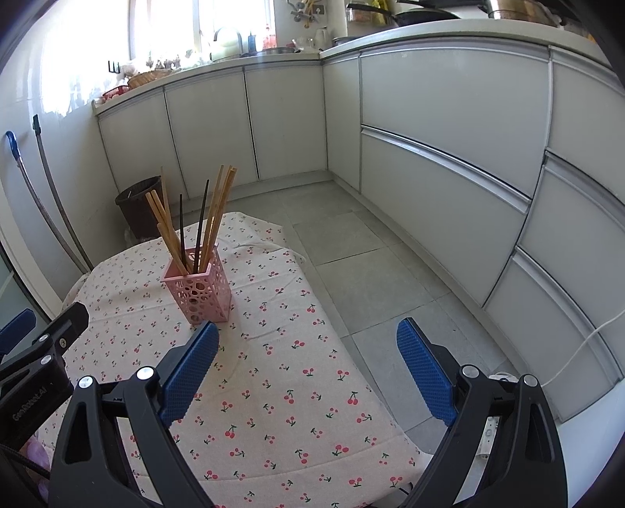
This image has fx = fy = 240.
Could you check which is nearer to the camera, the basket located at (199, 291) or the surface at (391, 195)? The basket located at (199, 291)
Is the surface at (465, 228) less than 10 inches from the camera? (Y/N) N
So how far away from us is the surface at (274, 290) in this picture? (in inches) ~15.8 inches
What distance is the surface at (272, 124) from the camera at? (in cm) ~109.3 centimeters
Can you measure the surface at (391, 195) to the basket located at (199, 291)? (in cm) ~74.5 centimeters
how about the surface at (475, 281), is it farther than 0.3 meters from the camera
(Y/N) Y
